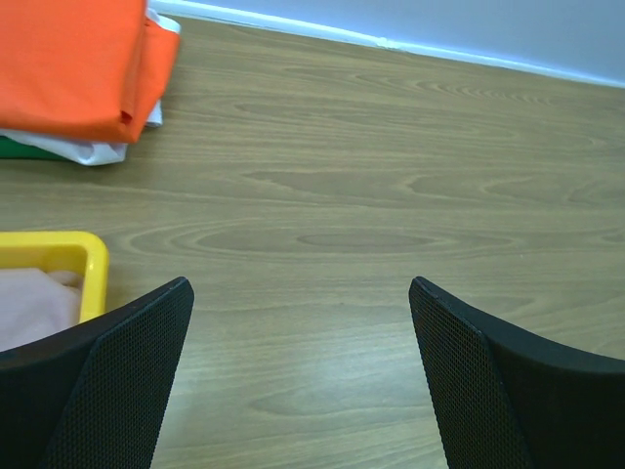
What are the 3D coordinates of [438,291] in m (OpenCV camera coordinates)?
(0.041, 0.017, 0.126)

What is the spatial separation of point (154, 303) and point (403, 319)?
295 millimetres

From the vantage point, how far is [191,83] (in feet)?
1.420

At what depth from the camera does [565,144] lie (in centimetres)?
56.4

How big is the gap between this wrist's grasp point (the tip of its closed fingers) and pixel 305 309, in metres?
0.208

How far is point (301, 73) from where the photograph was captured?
0.485 meters

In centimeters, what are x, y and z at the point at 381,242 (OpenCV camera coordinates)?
(7.0, 0.4, 40.4)

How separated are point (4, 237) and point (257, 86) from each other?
0.305m

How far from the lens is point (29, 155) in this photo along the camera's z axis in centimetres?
33.9

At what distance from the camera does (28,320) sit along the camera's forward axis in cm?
25.7

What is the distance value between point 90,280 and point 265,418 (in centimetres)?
16.7

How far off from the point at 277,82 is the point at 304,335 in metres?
0.308

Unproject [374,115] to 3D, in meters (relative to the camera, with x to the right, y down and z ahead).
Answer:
(0.076, -0.157, 0.485)

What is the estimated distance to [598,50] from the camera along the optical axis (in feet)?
2.074

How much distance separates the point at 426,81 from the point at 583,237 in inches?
11.67

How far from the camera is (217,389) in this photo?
30.4cm

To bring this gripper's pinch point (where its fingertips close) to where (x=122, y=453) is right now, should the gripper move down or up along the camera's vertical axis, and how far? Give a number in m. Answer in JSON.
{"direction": "down", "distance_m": 0.036}

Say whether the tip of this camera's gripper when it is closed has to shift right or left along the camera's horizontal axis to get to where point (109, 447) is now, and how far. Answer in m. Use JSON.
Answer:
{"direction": "left", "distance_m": 0.043}

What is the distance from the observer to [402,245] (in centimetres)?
41.0

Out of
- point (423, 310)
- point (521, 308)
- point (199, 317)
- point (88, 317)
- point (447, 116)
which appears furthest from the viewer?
point (447, 116)

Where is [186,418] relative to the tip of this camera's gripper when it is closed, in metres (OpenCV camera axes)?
(-0.092, 0.118, 0.140)

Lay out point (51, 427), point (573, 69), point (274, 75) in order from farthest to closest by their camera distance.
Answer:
point (573, 69) > point (274, 75) > point (51, 427)

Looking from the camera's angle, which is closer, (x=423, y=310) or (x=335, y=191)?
(x=423, y=310)

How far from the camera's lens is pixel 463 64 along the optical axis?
58.3 centimetres

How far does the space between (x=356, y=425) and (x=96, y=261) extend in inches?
9.48
